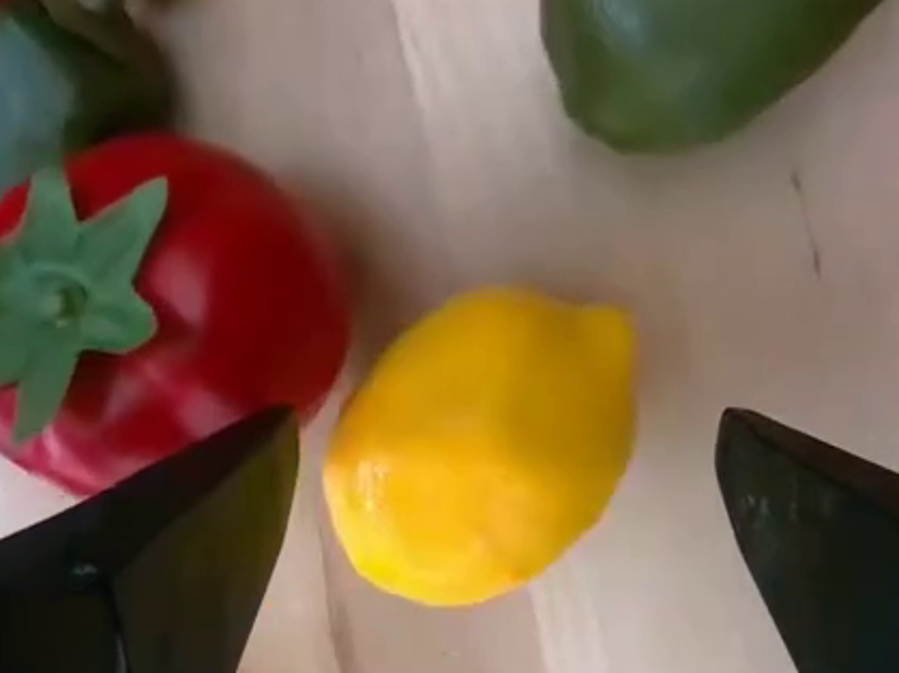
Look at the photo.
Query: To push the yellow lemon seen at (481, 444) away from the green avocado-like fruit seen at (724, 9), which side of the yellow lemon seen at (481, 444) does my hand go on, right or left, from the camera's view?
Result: right
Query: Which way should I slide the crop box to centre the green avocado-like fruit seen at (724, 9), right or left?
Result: right
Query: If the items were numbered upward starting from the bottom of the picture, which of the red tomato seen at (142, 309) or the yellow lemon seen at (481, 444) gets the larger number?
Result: the red tomato
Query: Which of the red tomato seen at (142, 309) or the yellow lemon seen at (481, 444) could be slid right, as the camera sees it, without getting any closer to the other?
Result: the yellow lemon
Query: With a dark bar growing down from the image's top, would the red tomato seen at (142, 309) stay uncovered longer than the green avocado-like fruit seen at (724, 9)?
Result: yes
